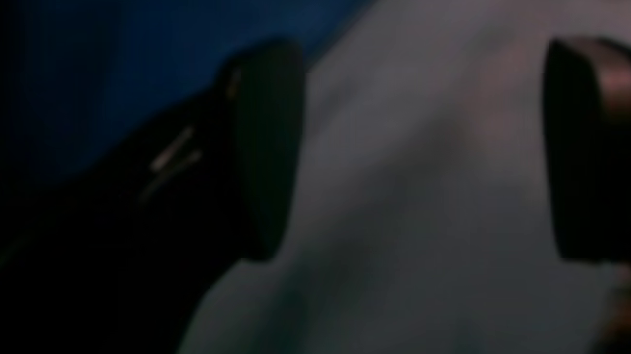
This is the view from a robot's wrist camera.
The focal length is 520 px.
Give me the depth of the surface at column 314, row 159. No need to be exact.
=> Approx. 0.18 meters.
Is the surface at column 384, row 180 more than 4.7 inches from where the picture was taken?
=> Yes.
